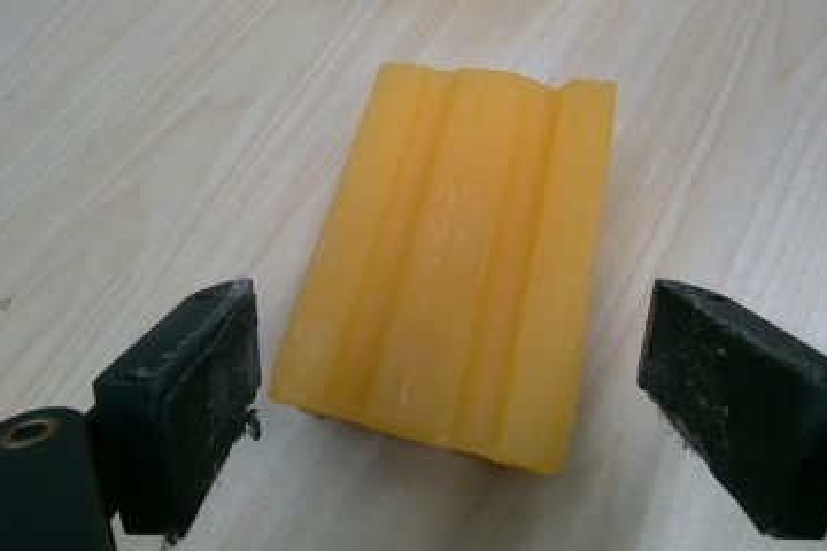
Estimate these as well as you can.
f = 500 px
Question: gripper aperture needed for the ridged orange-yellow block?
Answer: 69 millimetres

